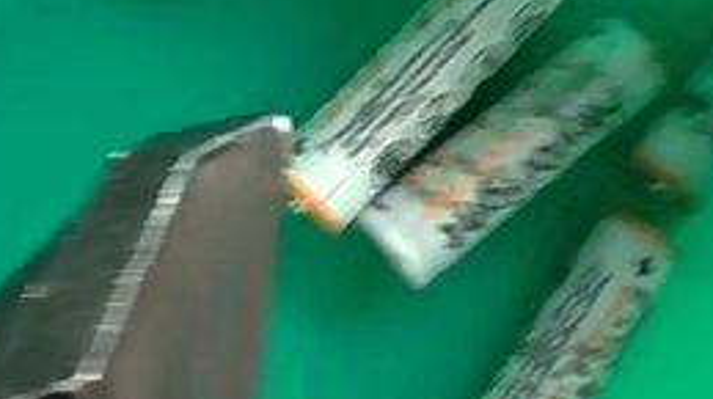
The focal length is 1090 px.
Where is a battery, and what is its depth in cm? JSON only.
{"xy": [359, 144], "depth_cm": 21.4}
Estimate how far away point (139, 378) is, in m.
0.064
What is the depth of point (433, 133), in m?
0.226
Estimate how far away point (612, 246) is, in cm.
24.1
